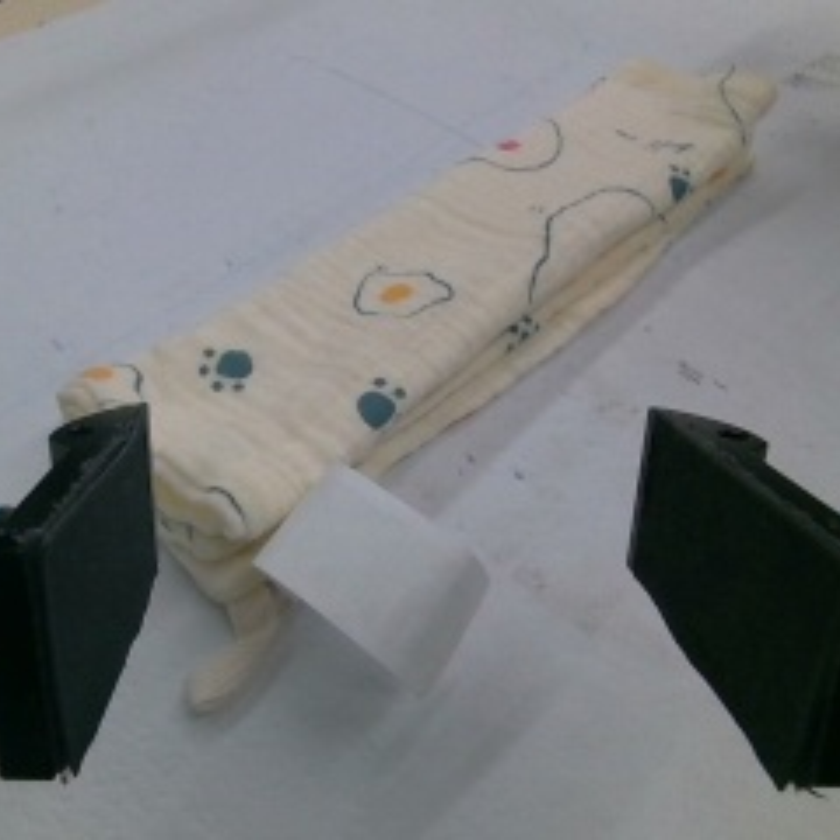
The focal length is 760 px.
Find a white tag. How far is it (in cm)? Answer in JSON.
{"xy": [386, 575], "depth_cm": 15.6}
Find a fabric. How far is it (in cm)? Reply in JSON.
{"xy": [376, 344], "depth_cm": 20.7}
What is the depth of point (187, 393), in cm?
20.2
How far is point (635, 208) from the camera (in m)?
0.254
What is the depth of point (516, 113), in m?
0.341
